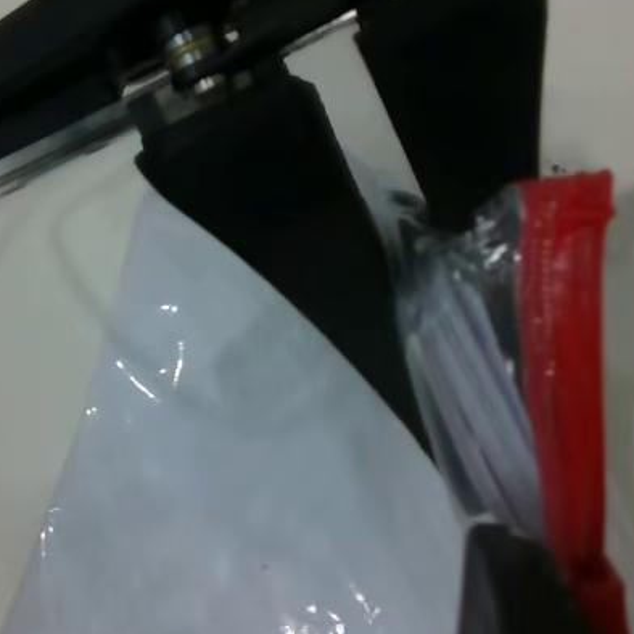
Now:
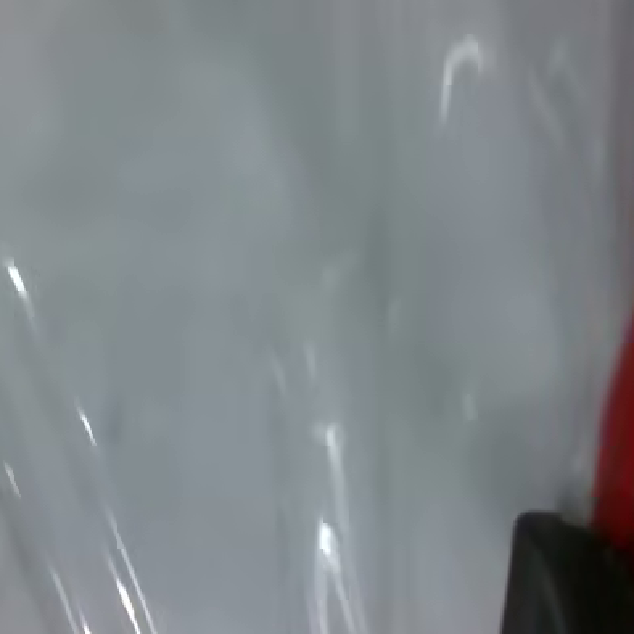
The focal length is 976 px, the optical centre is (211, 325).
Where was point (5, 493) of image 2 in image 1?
out of view
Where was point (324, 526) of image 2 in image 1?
out of view
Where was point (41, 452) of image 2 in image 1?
out of view
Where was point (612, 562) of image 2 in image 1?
on the gripper
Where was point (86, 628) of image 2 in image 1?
out of view
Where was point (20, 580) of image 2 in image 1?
out of view
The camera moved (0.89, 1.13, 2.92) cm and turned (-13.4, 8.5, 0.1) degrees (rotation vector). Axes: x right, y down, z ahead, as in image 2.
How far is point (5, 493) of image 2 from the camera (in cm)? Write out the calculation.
Same point in image 1: out of view, so can't triangulate
Estimated depth: about 23.9 cm
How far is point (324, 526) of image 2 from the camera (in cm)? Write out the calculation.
Same point in image 1: out of view, so can't triangulate
Estimated depth: about 21.6 cm
